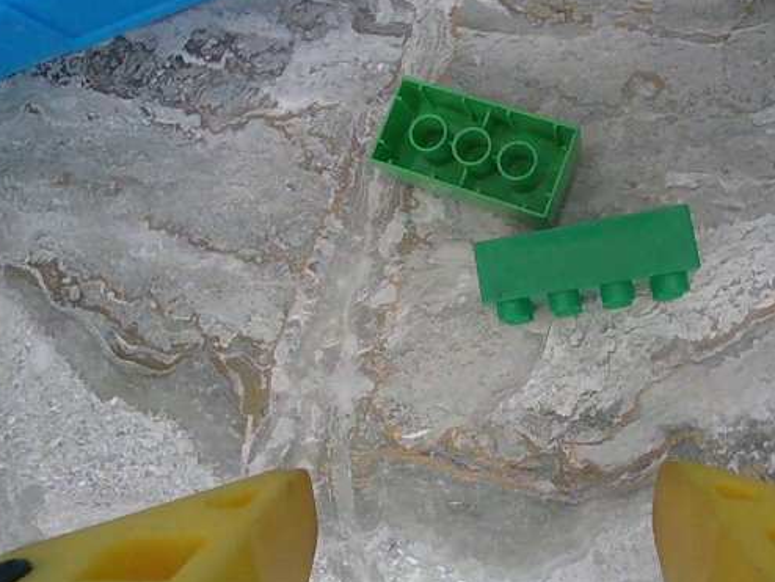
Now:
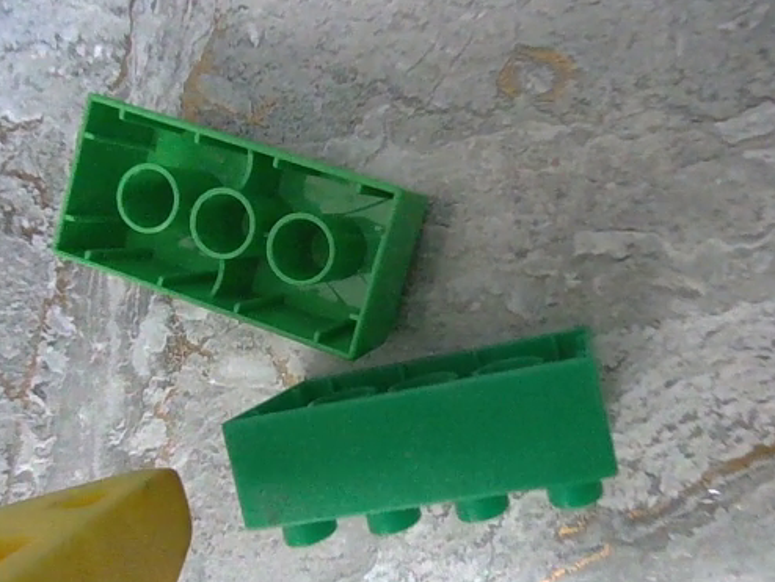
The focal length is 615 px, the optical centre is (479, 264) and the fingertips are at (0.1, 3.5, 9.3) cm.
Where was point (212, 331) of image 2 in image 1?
[434, 229]
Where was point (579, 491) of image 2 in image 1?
[676, 277]
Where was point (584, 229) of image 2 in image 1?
[672, 171]
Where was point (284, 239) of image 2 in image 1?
[506, 157]
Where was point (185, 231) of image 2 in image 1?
[448, 151]
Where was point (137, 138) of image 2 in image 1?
[424, 102]
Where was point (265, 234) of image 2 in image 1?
[493, 156]
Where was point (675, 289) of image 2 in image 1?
[726, 206]
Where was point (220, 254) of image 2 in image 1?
[468, 162]
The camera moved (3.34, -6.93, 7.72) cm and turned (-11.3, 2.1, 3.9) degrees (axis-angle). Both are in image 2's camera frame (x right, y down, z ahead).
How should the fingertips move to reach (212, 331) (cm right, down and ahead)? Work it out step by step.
Match in image 1: (434, 229)
Lens distortion: small
Without the rotation = (434, 229) rotated by (11.3, -2.1, -3.9) degrees = (403, 108)
Disparity in y = 108 - 331 = -223 px
Pixels from centre = 108 - 264 = -156 px
Depth = (focal length * move down - pixels from centre * move ahead) / disparity = (615 * (-6.93) - (-156) * 7.72) / (-223) = (-4261.95 - (-1204.32)) / (-223) = -3057.63 / (-223) = 13.7 cm
Right of the camera = (x - centre x) * depth / focal length = (212 - 479) * 13.7 / 615 = -5.9 cm
Down from the camera = (y - centre y) * depth / focal length = (331 - 264) * 13.7 / 615 = 1.5 cm
From the fingertips = (right, down, depth) - fingertips = (-5.9, 1.5, 13.7) - (0.1, 3.5, 9.3) = (-6.0, -2.0, 4.4) cm
Would the fingertips close on that exact spot? no
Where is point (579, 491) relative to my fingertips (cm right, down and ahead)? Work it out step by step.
Match in image 1: (676, 277)
Lens distortion: small
Without the rotation = (676, 277) rotated by (11.3, -2.1, -3.9) degrees = (651, 142)
Disparity in y = 142 - 491 = -349 px
Pixels from centre = 142 - 264 = -122 px
Depth = (focal length * move down - pixels from centre * move ahead) / disparity = (615 * (-6.93) - (-122) * 7.72) / (-349) = (-4261.95 - (-941.84)) / (-349) = -3320.11 / (-349) = 9.5 cm
Right of the camera = (x - centre x) * depth / focal length = (579 - 479) * 9.5 / 615 = 1.5 cm
Down from the camera = (y - centre y) * depth / focal length = (491 - 264) * 9.5 / 615 = 3.5 cm
From the fingertips = (right, down, depth) - fingertips = (1.5, 3.5, 9.5) - (0.1, 3.5, 9.3) = (1.4, 0.0, 0.2) cm
Would the fingertips close on that exact spot? yes
